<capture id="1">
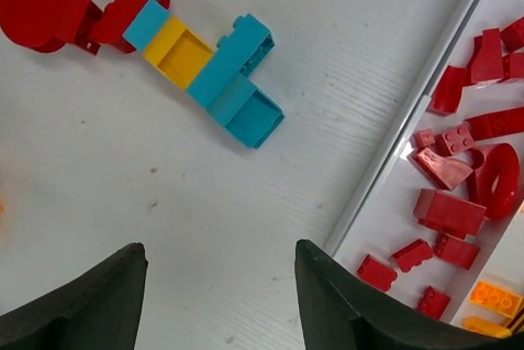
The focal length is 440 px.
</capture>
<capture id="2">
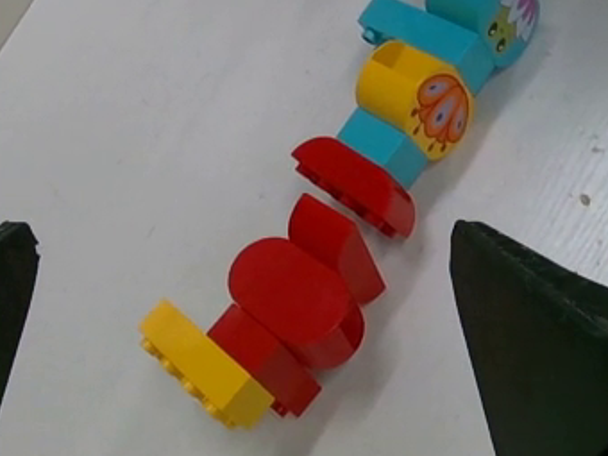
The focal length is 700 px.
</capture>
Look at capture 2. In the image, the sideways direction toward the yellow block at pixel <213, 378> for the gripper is left.
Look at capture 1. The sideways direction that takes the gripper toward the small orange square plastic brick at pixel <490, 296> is right.
